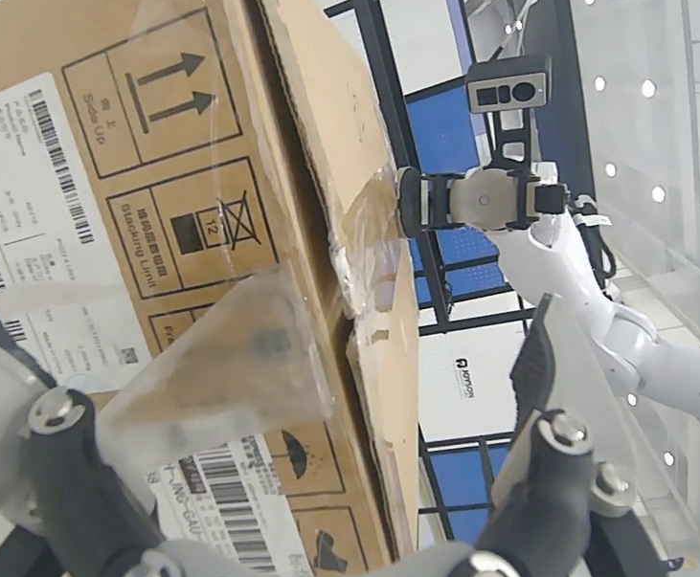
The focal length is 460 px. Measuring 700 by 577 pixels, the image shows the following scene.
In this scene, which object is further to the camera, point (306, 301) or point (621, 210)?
point (621, 210)

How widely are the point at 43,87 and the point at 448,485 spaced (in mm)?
3888

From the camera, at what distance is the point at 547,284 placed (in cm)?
55.1

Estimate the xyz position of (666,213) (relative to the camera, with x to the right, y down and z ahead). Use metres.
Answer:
(3.628, -0.858, 5.368)

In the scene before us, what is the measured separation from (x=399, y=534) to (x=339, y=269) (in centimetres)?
9.7

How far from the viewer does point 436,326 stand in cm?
111.9

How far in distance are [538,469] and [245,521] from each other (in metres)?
0.118

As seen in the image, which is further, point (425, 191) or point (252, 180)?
point (425, 191)

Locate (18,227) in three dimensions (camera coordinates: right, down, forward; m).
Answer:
(-0.107, -0.020, 0.138)

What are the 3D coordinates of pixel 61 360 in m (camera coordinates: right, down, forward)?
(-0.100, 0.025, 0.152)

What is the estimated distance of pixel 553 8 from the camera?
80.7cm

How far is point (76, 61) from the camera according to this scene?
120mm

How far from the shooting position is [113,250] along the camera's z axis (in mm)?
136

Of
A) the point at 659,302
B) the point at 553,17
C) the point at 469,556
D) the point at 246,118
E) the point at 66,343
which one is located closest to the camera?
the point at 469,556

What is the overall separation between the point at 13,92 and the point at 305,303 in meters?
0.108

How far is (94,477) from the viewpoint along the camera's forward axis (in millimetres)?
70

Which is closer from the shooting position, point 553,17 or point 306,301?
point 306,301

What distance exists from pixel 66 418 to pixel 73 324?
82 millimetres

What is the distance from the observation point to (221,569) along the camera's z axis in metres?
0.059

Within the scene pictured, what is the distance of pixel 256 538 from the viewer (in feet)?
0.528

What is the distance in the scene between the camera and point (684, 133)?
4803mm

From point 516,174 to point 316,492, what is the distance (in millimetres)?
313

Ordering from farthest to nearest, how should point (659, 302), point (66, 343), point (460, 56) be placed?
point (659, 302), point (460, 56), point (66, 343)
